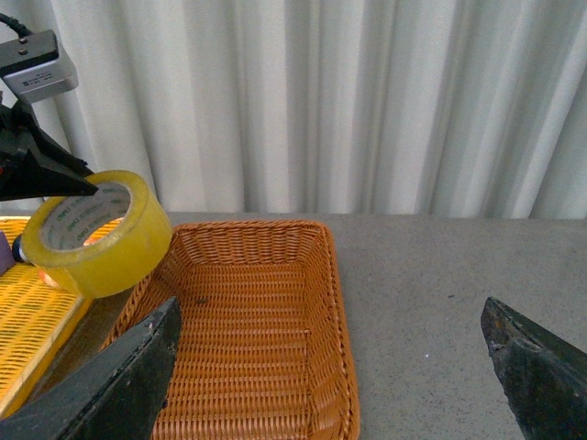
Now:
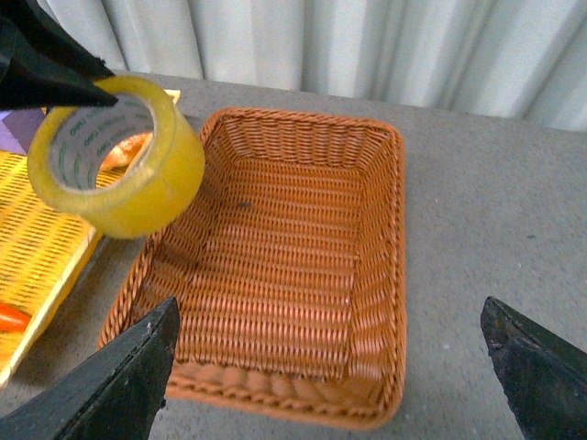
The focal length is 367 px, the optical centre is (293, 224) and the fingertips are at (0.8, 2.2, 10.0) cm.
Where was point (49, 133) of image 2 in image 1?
[40, 219]
